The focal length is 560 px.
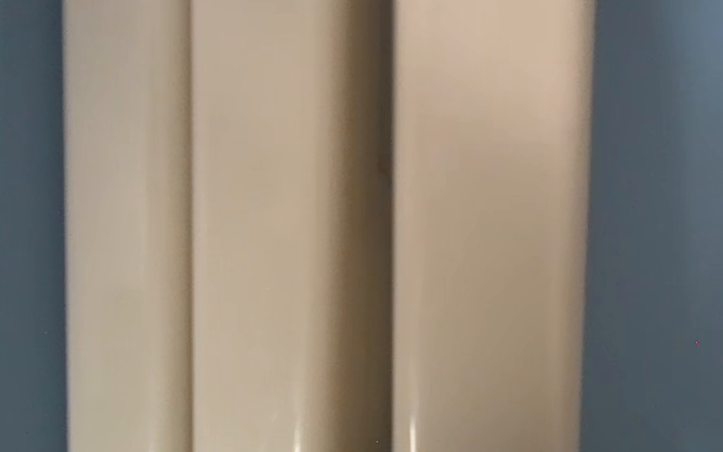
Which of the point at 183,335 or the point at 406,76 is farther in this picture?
the point at 183,335

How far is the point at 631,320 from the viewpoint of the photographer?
97 millimetres

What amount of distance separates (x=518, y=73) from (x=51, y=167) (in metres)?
0.086

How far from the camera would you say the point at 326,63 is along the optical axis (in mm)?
91

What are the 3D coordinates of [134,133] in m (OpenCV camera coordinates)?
(-0.035, -0.014, 0.105)

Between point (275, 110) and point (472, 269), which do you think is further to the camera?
point (275, 110)

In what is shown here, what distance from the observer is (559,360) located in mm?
67

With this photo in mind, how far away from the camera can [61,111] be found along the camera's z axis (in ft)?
0.385

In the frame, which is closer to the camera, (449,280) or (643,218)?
(449,280)

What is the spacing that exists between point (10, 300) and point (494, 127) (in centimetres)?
9.0

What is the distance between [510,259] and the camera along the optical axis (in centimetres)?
7.0

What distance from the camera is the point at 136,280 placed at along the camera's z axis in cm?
10.4

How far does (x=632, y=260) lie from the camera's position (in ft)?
0.318

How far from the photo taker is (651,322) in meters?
0.095

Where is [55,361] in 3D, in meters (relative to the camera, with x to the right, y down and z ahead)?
(-0.053, 0.024, 0.116)

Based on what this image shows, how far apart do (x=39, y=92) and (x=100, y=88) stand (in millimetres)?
14

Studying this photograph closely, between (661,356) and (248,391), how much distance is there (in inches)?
2.88

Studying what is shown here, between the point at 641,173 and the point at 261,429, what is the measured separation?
7.9 cm

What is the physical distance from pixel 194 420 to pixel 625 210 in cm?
8.3

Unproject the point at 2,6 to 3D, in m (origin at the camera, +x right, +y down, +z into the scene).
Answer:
(-0.057, -0.034, 0.113)

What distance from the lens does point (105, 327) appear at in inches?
4.22
